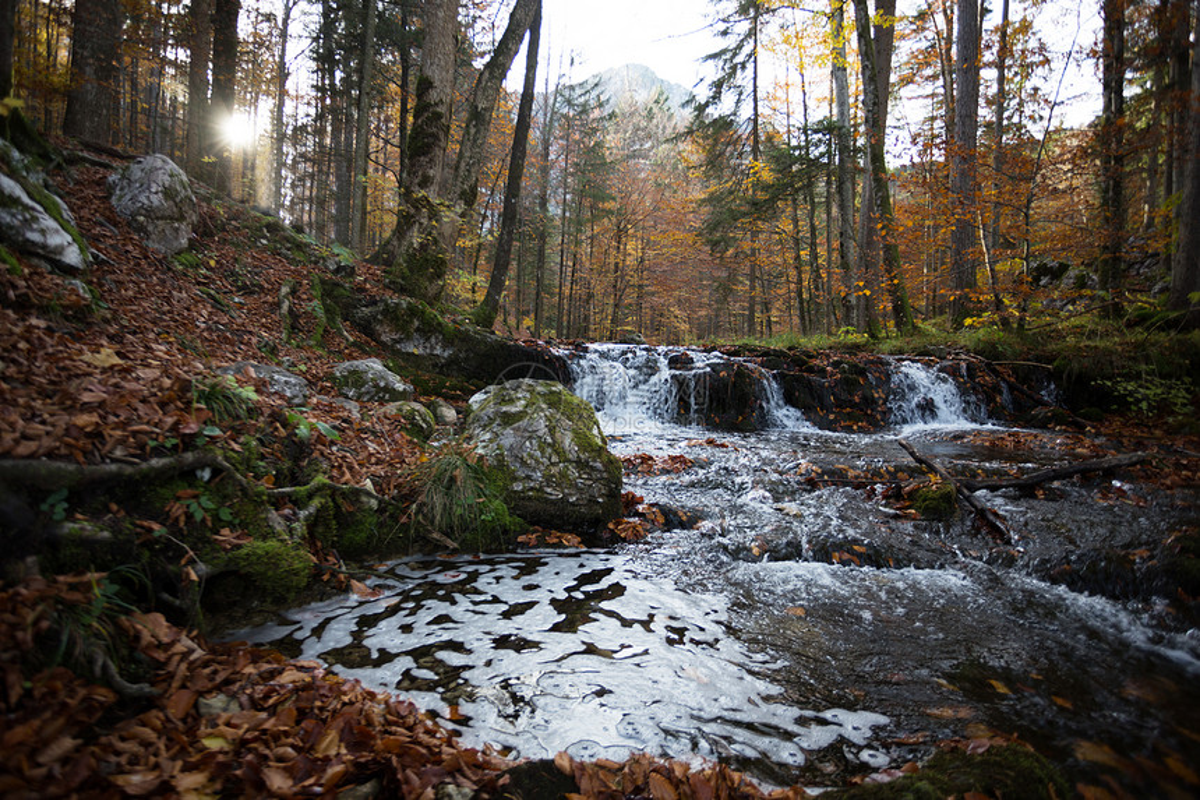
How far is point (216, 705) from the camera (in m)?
1.878
